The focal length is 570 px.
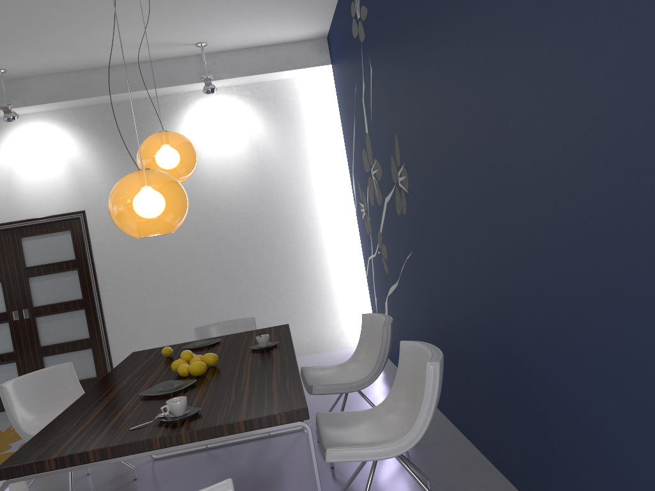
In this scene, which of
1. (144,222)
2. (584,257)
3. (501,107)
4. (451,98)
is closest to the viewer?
(584,257)

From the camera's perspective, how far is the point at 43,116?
6268 millimetres

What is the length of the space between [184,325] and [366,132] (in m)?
3.12

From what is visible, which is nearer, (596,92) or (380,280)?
(596,92)

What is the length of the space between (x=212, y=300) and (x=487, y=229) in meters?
4.43

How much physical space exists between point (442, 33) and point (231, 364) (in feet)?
6.65

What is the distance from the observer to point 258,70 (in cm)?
620

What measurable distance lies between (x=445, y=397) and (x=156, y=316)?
3763mm

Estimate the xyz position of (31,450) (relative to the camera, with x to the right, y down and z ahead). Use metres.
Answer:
(-1.12, 0.78, 2.15)

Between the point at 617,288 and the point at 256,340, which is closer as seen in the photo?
the point at 617,288

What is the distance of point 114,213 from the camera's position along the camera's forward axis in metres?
2.51

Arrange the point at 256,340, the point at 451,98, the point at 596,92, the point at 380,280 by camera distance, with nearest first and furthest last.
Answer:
the point at 596,92 < the point at 451,98 < the point at 256,340 < the point at 380,280

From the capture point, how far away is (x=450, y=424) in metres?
3.79

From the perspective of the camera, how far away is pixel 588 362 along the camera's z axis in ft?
6.34

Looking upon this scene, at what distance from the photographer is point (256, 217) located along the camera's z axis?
653cm

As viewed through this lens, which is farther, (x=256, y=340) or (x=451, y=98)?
(x=256, y=340)

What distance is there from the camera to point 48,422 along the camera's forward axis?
3640mm

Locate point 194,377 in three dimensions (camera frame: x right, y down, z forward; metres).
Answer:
(-0.68, 0.68, 2.92)

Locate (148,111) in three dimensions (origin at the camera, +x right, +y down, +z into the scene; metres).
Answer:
(-2.01, -1.51, 6.38)

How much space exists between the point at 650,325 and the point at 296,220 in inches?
204

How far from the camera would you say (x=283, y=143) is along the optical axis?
21.5 ft

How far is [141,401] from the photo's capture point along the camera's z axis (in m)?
2.62

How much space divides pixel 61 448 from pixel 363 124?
12.3ft
